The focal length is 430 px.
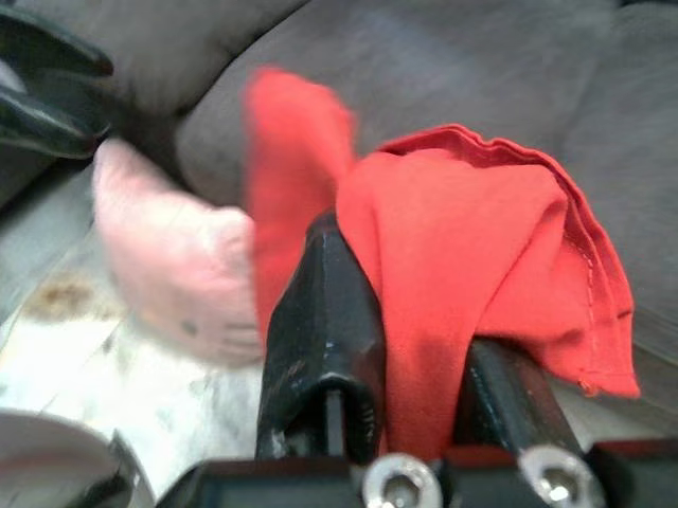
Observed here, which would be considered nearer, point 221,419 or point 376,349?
point 376,349

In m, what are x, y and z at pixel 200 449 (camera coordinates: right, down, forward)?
(-0.249, 0.362, 0.759)

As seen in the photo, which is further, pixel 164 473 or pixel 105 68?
pixel 164 473

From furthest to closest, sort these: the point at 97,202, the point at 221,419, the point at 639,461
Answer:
1. the point at 221,419
2. the point at 97,202
3. the point at 639,461

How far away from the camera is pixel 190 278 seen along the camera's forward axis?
695 mm

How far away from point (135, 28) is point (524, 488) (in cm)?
65.1

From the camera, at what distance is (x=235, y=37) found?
612mm

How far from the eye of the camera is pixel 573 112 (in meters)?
0.50

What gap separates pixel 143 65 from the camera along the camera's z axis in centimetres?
54.8

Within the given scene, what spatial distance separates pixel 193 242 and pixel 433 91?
426 mm

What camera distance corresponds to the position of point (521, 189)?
69 mm

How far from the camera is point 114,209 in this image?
0.65 m

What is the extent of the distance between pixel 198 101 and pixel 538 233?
601mm

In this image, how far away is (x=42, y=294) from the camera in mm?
1014

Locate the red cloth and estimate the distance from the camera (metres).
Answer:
[457, 316], 0.057 metres

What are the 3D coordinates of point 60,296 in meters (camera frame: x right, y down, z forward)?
(-0.659, 0.119, 1.003)

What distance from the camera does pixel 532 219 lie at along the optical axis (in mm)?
65

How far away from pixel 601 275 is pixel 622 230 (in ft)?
1.35
